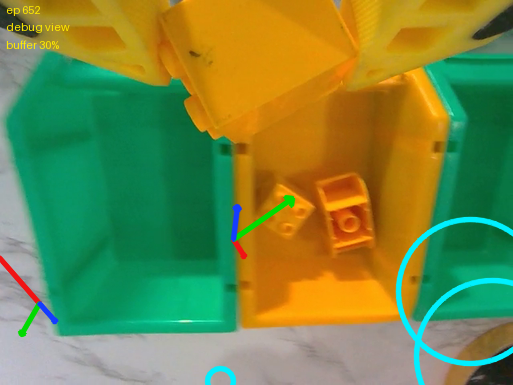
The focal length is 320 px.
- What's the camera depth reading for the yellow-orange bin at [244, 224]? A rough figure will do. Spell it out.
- nineteen centimetres
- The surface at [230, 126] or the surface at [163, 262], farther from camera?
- the surface at [163, 262]
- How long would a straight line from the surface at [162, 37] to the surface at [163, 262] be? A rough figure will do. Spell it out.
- twenty-three centimetres
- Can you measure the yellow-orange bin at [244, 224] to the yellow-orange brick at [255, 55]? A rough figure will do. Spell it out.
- thirteen centimetres
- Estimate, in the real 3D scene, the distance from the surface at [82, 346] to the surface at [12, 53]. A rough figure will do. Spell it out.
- twenty-six centimetres
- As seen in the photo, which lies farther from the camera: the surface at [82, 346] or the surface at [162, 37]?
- the surface at [82, 346]
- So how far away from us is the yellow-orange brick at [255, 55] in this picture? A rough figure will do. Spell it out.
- eight centimetres
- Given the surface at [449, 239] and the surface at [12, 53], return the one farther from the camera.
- the surface at [449, 239]
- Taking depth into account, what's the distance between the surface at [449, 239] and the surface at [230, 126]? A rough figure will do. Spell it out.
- twenty-eight centimetres
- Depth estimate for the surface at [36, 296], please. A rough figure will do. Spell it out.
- twenty-eight centimetres
